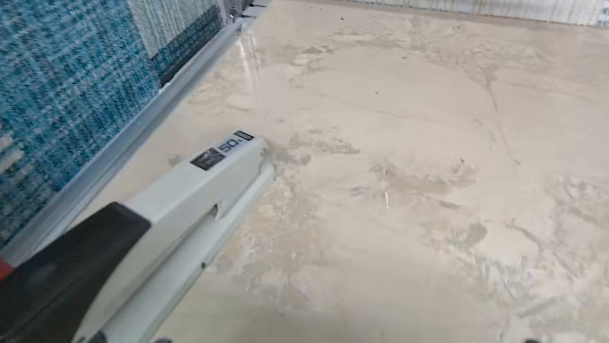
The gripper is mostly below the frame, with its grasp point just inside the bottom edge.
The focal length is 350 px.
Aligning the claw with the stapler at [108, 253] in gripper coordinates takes 100 mm left and 21 mm down.
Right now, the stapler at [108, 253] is 111 mm from the gripper tips.
